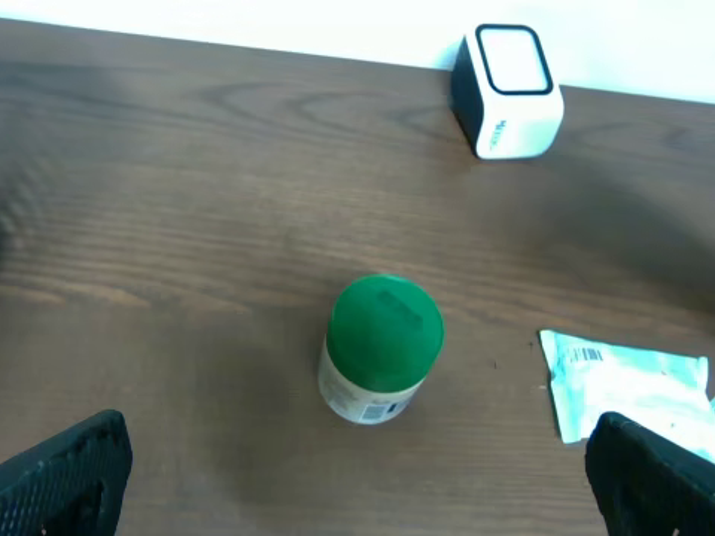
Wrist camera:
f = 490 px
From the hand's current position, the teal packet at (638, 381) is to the right.
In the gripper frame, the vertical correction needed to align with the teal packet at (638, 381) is 0.148 m down.
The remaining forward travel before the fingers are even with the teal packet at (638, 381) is 0.198 m.
